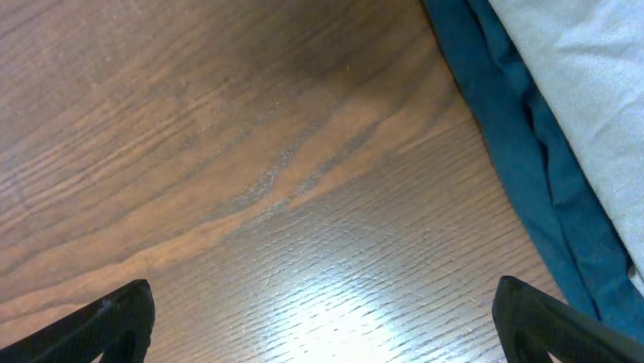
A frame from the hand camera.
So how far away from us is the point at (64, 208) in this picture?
0.242 m

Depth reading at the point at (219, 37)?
0.219 m

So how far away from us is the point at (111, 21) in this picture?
0.228 m

